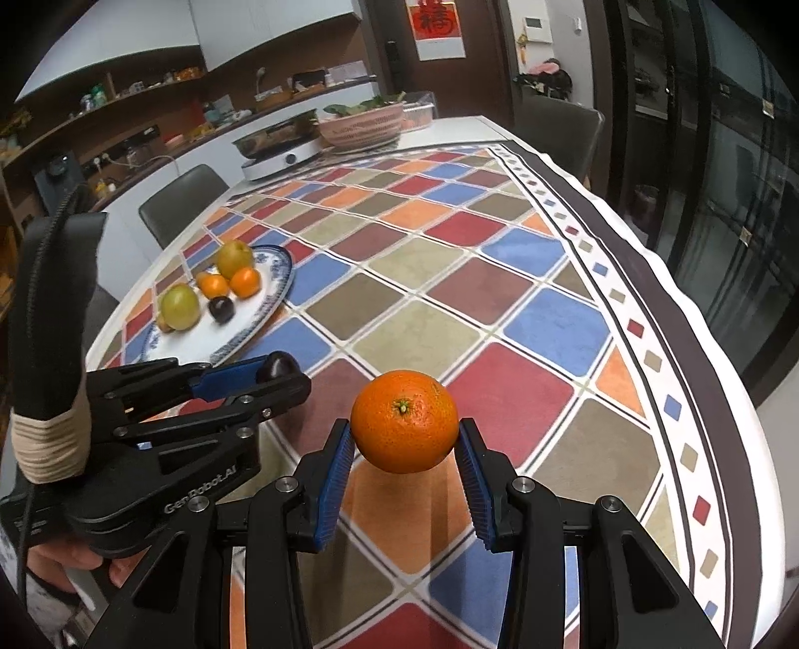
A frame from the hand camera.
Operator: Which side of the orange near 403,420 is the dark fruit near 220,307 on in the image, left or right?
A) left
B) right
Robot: A
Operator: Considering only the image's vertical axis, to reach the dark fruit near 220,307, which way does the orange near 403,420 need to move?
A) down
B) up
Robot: B
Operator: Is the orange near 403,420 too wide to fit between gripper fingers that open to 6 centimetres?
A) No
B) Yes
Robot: A
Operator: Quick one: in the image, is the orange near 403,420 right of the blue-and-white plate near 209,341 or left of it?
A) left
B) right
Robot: B
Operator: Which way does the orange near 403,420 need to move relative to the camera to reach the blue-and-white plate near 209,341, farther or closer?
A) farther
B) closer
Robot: A
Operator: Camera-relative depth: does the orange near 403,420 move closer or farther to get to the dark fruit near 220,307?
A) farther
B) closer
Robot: A
